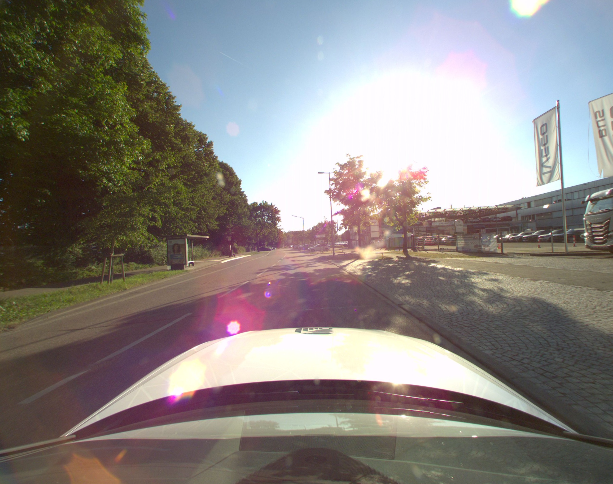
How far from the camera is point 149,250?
63.1ft

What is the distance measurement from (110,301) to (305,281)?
6604 millimetres

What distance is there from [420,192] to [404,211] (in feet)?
14.2

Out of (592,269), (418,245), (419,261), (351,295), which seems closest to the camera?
(351,295)

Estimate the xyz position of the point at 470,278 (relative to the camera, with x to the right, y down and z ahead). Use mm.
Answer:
(5396, 1259, 7737)

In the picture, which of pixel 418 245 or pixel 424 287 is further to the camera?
pixel 418 245

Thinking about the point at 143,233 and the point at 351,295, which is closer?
the point at 351,295

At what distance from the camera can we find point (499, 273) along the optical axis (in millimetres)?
8353

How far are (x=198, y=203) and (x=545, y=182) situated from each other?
27475 mm

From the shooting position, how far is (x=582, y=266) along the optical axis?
335 inches

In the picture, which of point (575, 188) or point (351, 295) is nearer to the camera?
point (351, 295)

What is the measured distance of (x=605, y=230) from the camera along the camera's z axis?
1115 cm

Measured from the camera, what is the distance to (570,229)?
1444 centimetres

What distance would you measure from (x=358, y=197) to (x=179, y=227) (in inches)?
550

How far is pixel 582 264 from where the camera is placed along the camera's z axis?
8958 mm

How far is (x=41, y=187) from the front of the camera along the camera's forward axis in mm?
12674

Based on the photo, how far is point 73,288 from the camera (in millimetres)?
9417

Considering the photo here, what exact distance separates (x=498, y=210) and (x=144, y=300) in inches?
3089

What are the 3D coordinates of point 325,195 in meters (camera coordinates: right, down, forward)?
(1.33, -4.11, 20.95)

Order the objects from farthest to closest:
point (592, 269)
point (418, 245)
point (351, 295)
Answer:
1. point (418, 245)
2. point (592, 269)
3. point (351, 295)

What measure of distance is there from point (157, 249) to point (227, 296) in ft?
63.4

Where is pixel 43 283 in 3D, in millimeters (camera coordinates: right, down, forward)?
(-12546, 1991, 10762)

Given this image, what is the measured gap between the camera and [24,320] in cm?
546
